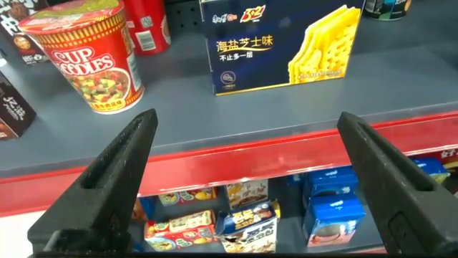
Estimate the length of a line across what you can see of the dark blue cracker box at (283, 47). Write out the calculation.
Physical size ≈ 16.6 cm
Edges: (206, 47), (352, 47)
Size in pixels = 352 − 206 = 146 px
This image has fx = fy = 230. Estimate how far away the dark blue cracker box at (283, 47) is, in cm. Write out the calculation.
Distance from the camera = focal length × physical size ÷ size in pixels = 230 × 16.6 ÷ 146 = 26.2 cm
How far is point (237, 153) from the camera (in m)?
0.231
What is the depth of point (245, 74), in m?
0.269
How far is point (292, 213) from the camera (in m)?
0.612
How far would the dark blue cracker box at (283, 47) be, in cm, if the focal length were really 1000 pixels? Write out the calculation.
Distance from the camera = focal length × physical size ÷ size in pixels = 1000 × 16.6 ÷ 146 = 113.7 cm
